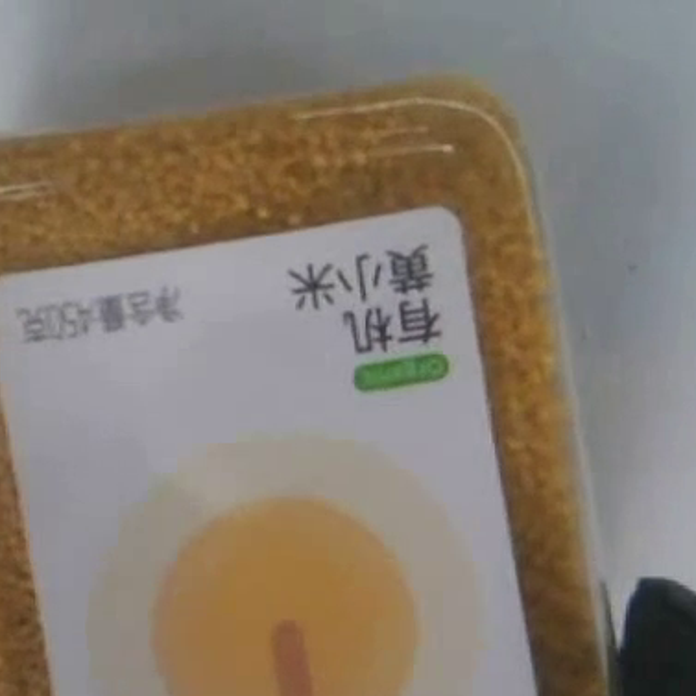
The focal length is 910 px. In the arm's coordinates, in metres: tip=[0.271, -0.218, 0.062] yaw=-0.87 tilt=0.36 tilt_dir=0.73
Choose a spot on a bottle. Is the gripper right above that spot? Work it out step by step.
Bottle: pixel (266, 444)
Spot straight below the gripper: (275, 644)
Offset right in the image ≈ -0.001 m
Offset up in the image ≈ 0.027 m
Image right, in the arm's axes = (cos(yaw), sin(yaw)) = (cos(-0.87), sin(-0.87)) = (0.645, -0.764)
Image up, in the arm's axes = (-sin(yaw), cos(yaw)) = (0.764, 0.645)
Move = offset right × image right + offset up × image up = -0.001 × (0.645, -0.764) + 0.027 × (0.764, 0.645) = (0.020, 0.018) m
Goal = tip + move = (0.271, -0.218) + (0.020, 0.018) = (0.291, -0.200) m
Length of the move = √(0.020² + 0.018²) = 0.027 m
Lined up (within 0.02 m)? 0.027 ≥ 0.02, so no
